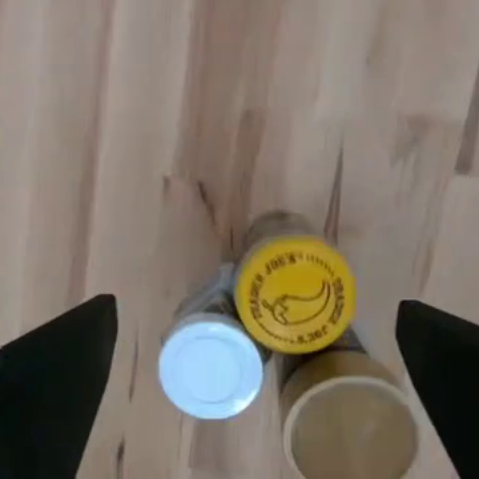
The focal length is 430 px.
Operator: The white-lidded jar at [212, 357] needs to end up where the yellow lid at [294, 288] is; how far left/right, up/down and forward/back should it go by the camera's axes?
Robot: right 3.3 cm, up 3.0 cm and back 1.0 cm
Operator: Is the yellow lid too wide to grasp if the fingers open to 7.2 cm?
Robot: no
